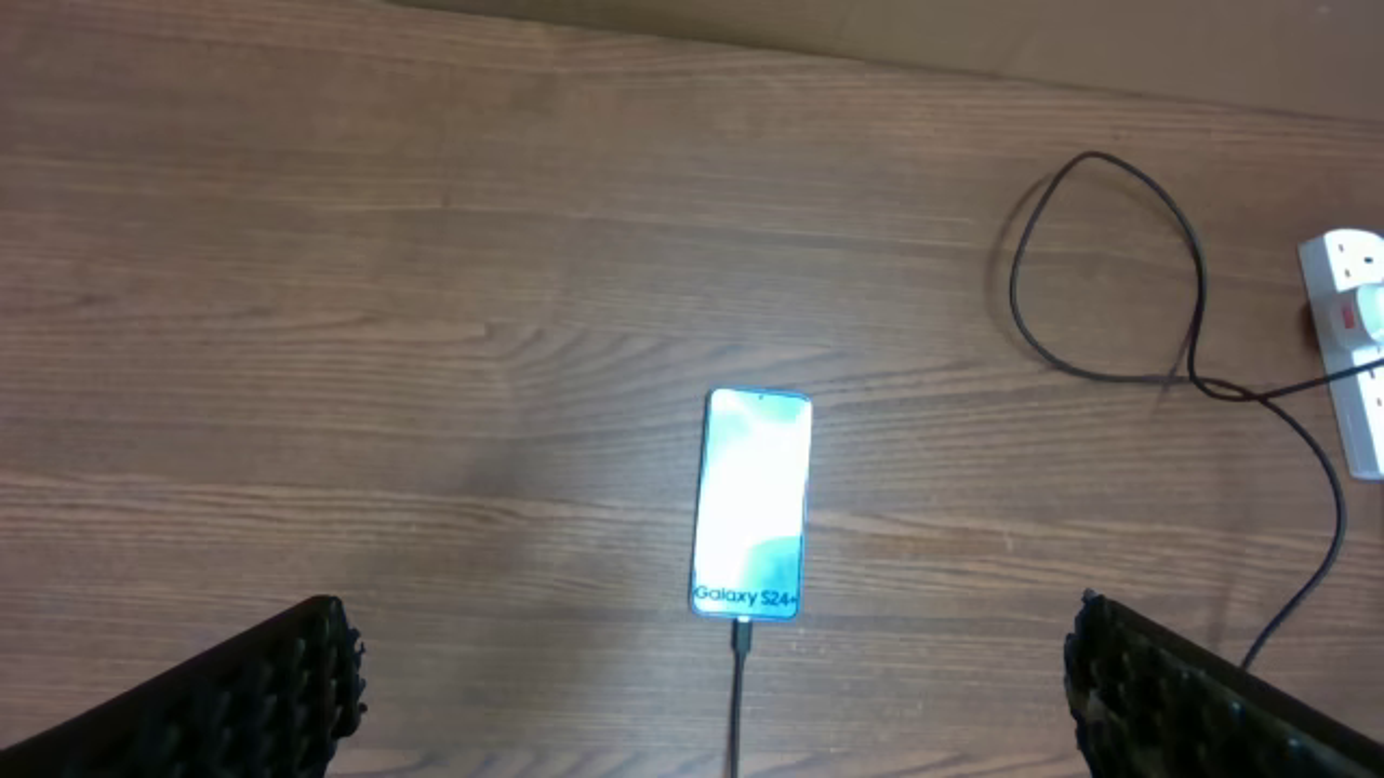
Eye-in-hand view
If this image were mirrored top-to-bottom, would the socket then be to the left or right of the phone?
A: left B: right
B

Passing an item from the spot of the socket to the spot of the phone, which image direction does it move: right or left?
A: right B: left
B

